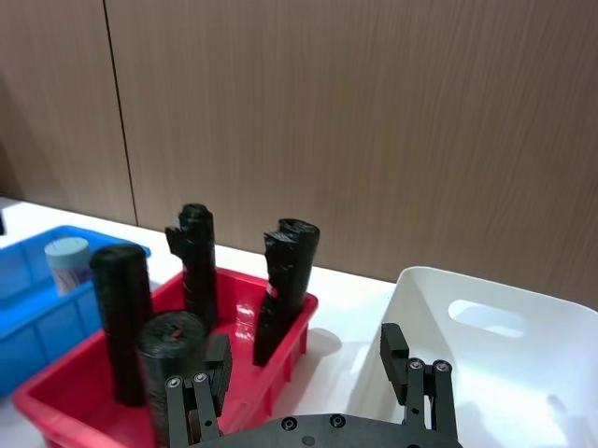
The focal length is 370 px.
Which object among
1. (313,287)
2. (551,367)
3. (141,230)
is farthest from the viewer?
(141,230)

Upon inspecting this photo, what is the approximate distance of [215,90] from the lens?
569 millimetres

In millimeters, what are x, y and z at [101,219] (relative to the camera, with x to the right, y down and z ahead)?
(-402, -10, 751)

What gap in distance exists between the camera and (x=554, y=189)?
468 mm

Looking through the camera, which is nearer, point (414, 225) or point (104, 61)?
point (414, 225)

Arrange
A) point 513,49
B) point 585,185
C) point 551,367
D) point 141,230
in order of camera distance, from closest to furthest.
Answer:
point 551,367
point 513,49
point 585,185
point 141,230

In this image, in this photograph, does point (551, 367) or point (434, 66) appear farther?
point (434, 66)

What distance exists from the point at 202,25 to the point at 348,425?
0.578m

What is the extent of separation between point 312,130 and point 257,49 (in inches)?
5.47

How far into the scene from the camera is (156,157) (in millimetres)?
653

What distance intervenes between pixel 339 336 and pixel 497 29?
417mm

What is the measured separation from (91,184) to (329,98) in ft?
1.673

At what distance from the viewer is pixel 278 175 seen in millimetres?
590

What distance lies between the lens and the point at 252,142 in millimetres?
582

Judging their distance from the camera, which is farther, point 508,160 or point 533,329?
point 508,160

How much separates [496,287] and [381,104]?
275mm

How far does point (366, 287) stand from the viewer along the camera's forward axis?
58.2 centimetres

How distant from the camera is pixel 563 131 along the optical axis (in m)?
0.441

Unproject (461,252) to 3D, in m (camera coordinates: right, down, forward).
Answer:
(0.242, 0.041, 0.542)

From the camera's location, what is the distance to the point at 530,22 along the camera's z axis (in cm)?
41.3

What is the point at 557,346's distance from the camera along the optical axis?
1.222 ft

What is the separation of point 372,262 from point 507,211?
8.21 inches

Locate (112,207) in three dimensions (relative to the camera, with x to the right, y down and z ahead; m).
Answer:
(-0.370, -0.034, 0.733)
